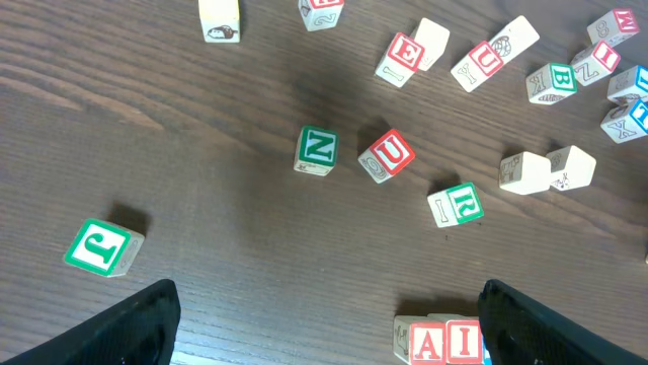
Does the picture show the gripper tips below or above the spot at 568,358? In the picture, the gripper tips are above the spot at 568,358.
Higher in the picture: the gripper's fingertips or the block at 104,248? In the picture, the block at 104,248 appears higher than the gripper's fingertips.
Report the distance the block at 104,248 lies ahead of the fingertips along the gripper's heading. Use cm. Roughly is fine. Approx. 10 centimeters.
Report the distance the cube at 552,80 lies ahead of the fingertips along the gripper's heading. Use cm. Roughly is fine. Approx. 27 centimeters.
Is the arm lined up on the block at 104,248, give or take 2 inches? Nope.
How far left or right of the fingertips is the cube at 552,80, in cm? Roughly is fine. Something like 22 centimeters right.
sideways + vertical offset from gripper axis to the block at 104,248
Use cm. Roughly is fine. The gripper should go 14 centimeters left and 6 centimeters down.
